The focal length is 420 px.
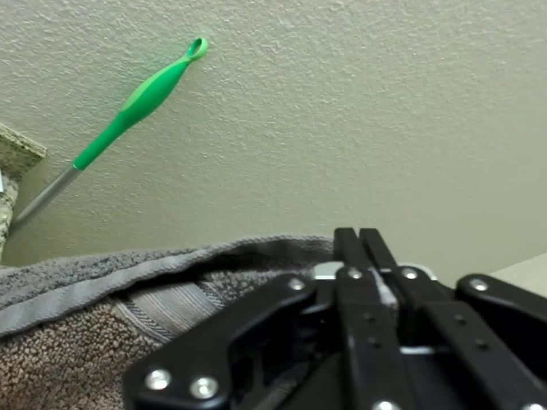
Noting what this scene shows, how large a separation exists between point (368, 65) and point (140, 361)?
1.884ft

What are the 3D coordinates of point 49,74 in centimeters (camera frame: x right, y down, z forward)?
(-29.2, -17.1, 55.6)

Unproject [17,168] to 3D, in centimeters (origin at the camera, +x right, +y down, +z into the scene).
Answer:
(-37.9, -5.4, 63.2)

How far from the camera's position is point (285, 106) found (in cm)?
62.0

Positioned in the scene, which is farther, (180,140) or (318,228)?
(318,228)

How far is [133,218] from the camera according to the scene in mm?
739

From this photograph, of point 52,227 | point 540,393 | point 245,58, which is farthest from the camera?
point 52,227

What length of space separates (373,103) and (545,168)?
0.419m

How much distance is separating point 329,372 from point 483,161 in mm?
777

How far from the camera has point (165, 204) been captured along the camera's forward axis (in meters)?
0.726

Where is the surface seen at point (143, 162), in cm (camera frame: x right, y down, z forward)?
(-20.2, -6.6, 65.7)

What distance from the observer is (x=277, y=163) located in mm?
696

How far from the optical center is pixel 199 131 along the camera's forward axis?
0.632 meters

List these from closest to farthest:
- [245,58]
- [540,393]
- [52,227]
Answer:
1. [540,393]
2. [245,58]
3. [52,227]

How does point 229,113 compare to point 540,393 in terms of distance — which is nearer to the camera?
point 540,393

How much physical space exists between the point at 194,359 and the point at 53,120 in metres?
0.610

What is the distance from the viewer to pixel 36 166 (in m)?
0.646

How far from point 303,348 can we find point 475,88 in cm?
64.5

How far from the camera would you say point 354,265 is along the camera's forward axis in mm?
133

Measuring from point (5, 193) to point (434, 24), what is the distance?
64.3 centimetres

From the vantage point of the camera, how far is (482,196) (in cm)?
83.2

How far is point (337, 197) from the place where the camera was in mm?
775
